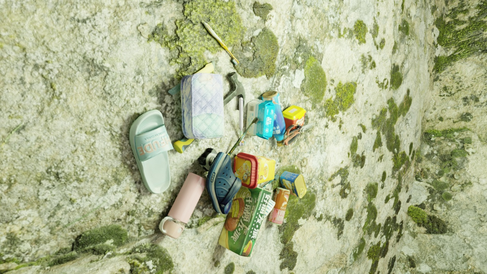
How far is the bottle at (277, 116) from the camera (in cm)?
132.1
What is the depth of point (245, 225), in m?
1.206
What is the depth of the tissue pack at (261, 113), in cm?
124.0
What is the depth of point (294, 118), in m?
1.350
